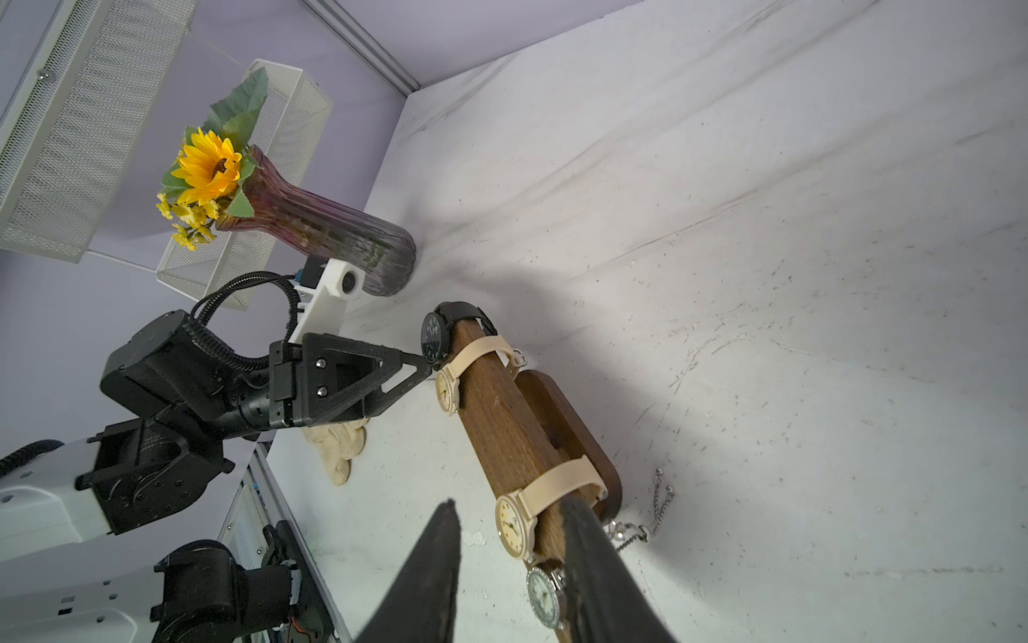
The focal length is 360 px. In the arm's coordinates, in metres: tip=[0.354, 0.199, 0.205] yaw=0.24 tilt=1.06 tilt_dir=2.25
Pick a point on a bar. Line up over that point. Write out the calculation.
Bar: pixel (499, 423)
Going straight down, the gripper lands at: (688, 509)
Offset right in the image ≈ -0.088 m
Offset up in the image ≈ 0.046 m
Image right, in the arm's axes = (cos(yaw), sin(yaw)) = (cos(0.24), sin(0.24)) = (0.971, 0.238)
Image up, in the arm's axes = (-sin(yaw), cos(yaw)) = (-0.238, 0.971)
Move = offset right × image right + offset up × image up = -0.088 × (0.971, 0.238) + 0.046 × (-0.238, 0.971) = (-0.096, 0.024) m
New position = tip + move = (0.354, 0.199) + (-0.096, 0.024) = (0.258, 0.223) m
Length of the move = √((-0.096)² + 0.024²) = 0.099 m
Lined up to begin with (within 0.02 m)? 0.099 ≥ 0.02, so no
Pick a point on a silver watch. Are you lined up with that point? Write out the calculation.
Silver watch: pixel (542, 592)
Going straight down, the gripper lands at: (688, 509)
Offset right in the image ≈ -0.057 m
Offset up in the image ≈ -0.036 m
Image right, in the arm's axes = (cos(yaw), sin(yaw)) = (cos(0.24), sin(0.24)) = (0.971, 0.238)
Image up, in the arm's axes = (-sin(yaw), cos(yaw)) = (-0.238, 0.971)
Move = offset right × image right + offset up × image up = -0.057 × (0.971, 0.238) + (-0.036) × (-0.238, 0.971) = (-0.047, -0.049) m
New position = tip + move = (0.354, 0.199) + (-0.047, -0.049) = (0.307, 0.150) m
Length of the move = √((-0.047)² + (-0.049)²) = 0.068 m
Lined up (within 0.02 m)? 0.068 ≥ 0.02, so no
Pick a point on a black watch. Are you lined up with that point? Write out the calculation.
Black watch: pixel (433, 337)
Going straight down, the gripper lands at: (688, 509)
Offset right in the image ≈ -0.149 m
Offset up in the image ≈ 0.115 m
Image right, in the arm's axes = (cos(yaw), sin(yaw)) = (cos(0.24), sin(0.24)) = (0.971, 0.238)
Image up, in the arm's axes = (-sin(yaw), cos(yaw)) = (-0.238, 0.971)
Move = offset right × image right + offset up × image up = -0.149 × (0.971, 0.238) + 0.115 × (-0.238, 0.971) = (-0.172, 0.076) m
New position = tip + move = (0.354, 0.199) + (-0.172, 0.076) = (0.182, 0.275) m
Length of the move = √((-0.172)² + 0.076²) = 0.188 m
Lined up (within 0.02 m)? 0.188 ≥ 0.02, so no
